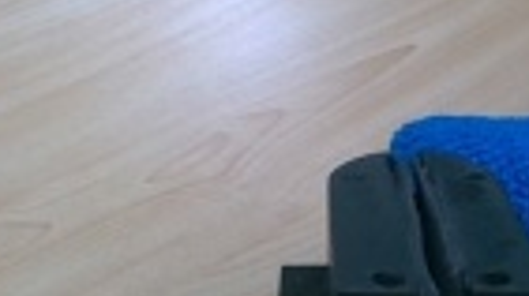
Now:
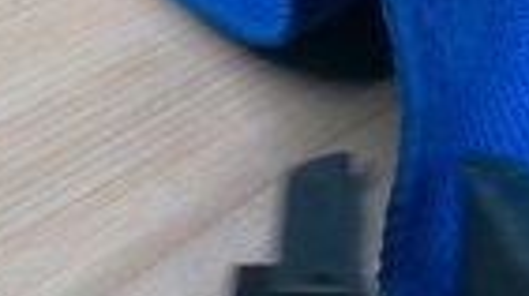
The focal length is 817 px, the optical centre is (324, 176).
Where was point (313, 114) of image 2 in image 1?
out of view
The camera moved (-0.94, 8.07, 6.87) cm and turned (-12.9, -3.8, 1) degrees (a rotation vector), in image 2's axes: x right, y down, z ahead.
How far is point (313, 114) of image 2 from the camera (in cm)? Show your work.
Match in image 1: out of view, so can't triangulate
Estimated depth ~ 14.4 cm
